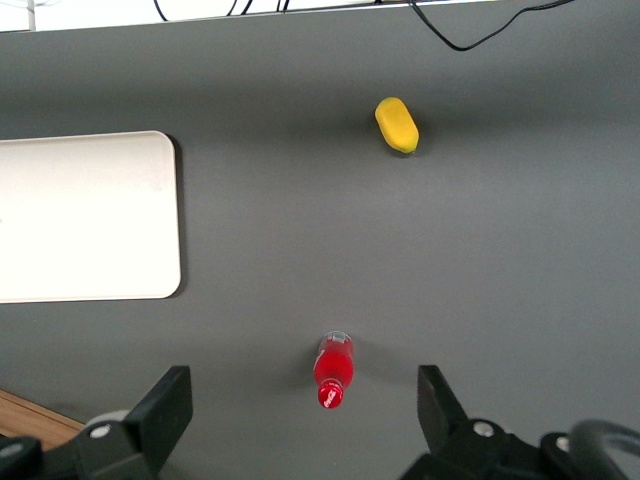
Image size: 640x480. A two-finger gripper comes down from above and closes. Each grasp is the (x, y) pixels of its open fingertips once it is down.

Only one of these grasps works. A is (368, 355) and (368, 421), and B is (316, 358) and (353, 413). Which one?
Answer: B

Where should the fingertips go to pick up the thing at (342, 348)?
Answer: [[310, 380], [353, 384]]

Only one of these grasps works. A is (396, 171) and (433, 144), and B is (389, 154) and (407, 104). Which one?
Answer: B

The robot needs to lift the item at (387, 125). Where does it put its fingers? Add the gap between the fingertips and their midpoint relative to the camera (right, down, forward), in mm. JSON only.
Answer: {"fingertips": [[367, 140], [421, 118]], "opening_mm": 88, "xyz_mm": [106, -169, 583]}

